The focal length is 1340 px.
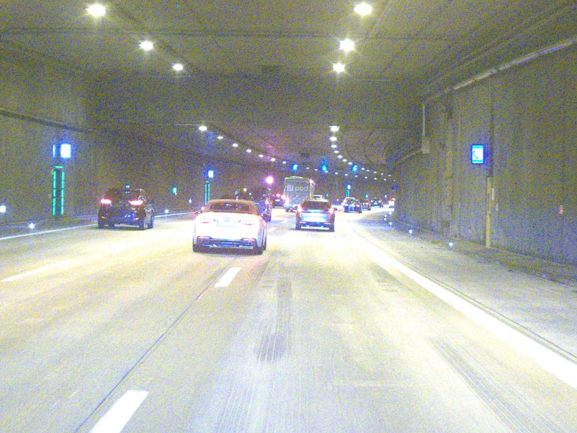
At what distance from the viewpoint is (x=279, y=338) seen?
14.3 m

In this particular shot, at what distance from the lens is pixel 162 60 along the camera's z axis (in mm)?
56191

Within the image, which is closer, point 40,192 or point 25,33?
point 25,33

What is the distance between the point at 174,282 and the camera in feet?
74.5

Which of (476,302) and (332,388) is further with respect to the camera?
(476,302)

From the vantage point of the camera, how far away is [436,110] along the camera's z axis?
64.4m

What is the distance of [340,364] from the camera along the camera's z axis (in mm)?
12138

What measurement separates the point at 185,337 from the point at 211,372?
2.72 metres

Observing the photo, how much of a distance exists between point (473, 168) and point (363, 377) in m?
39.6

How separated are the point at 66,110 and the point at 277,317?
39396mm

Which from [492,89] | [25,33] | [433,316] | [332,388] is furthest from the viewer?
[492,89]

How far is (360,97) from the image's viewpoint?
65.3 meters

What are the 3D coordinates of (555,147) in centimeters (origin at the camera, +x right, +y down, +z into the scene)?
(663, -169, 3311)

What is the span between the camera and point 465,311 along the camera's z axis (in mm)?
18416

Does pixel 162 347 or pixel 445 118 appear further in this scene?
pixel 445 118

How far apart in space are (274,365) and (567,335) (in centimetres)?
446

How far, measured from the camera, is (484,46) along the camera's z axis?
45.2 metres

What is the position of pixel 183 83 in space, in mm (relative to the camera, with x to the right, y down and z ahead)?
(-5152, -6471, 65652)

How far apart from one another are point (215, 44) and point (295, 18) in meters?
10.4

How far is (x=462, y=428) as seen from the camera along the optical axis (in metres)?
8.89

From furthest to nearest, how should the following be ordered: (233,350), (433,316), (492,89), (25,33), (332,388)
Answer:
(492,89), (25,33), (433,316), (233,350), (332,388)

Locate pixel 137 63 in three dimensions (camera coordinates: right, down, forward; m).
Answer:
(-6.62, -6.63, 58.79)

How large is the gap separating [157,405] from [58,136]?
145ft
